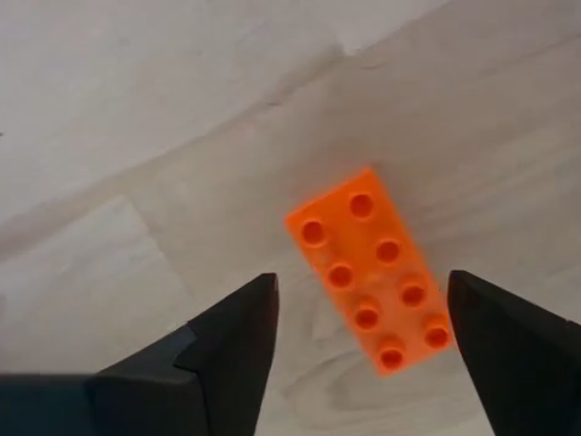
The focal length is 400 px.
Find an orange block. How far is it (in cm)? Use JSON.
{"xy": [348, 230], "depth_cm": 11.7}
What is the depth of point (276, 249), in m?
0.142
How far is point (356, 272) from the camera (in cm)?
12.0
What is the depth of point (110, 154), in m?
0.136
